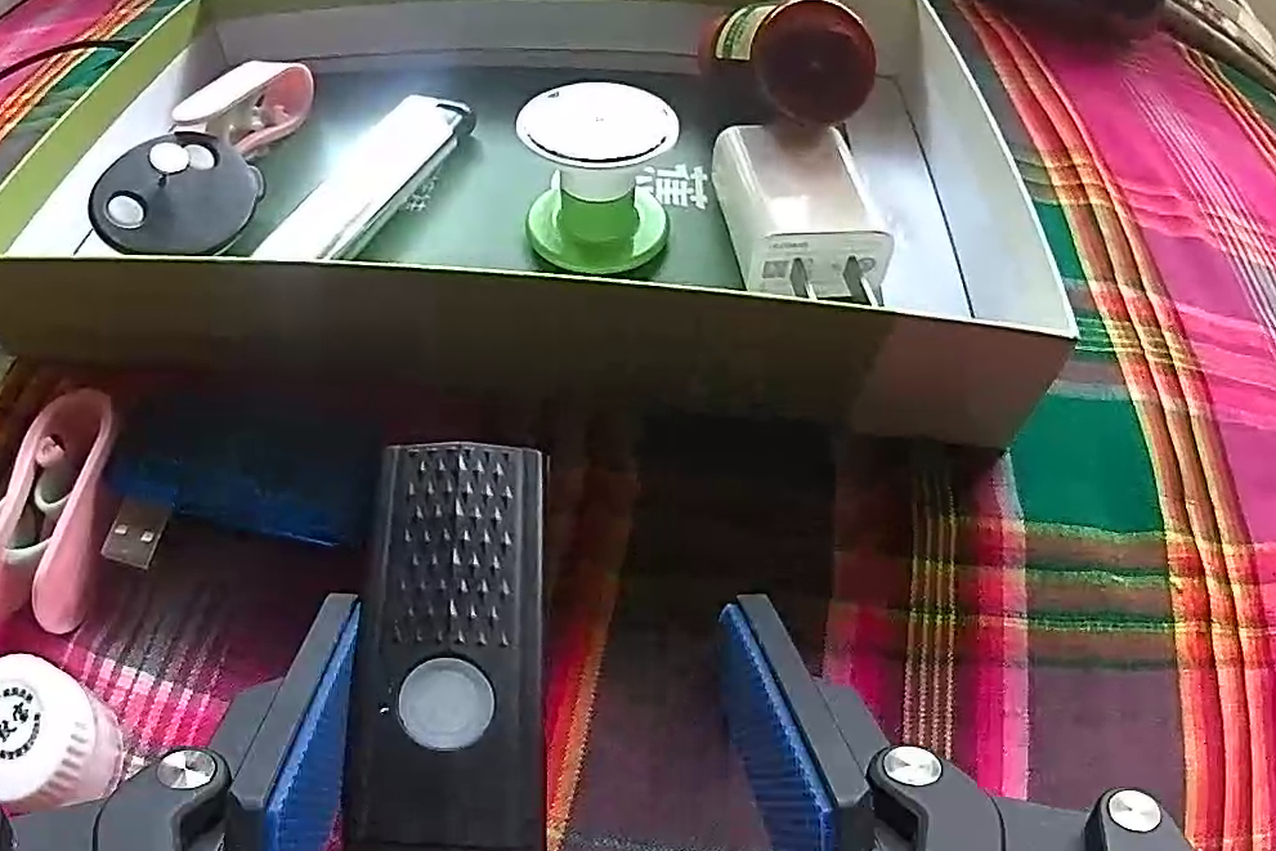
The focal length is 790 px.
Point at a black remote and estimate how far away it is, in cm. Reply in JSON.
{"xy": [448, 668], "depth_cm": 10.1}
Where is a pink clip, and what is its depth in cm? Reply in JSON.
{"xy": [40, 547], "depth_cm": 12.8}
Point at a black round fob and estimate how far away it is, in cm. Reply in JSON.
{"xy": [183, 192], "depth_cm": 17.9}
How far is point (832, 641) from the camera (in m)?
0.122
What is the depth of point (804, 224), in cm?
15.2
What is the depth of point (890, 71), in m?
0.218
